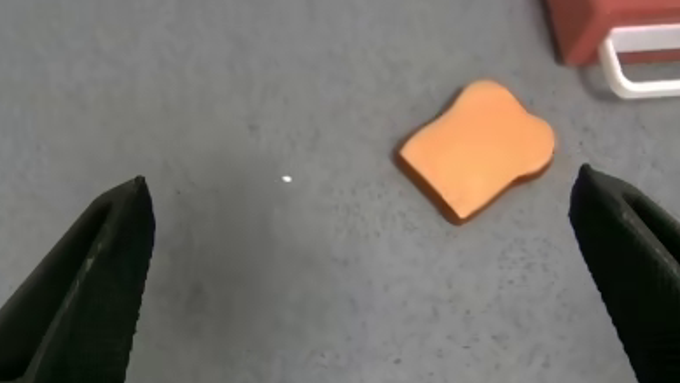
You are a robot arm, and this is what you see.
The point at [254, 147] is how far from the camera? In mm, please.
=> 484mm.
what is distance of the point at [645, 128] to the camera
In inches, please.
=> 20.1in.
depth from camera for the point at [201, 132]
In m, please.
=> 0.488m.
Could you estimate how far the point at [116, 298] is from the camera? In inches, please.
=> 3.7in.
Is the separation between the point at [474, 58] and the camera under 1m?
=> Yes.
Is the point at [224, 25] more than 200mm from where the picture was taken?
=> Yes.
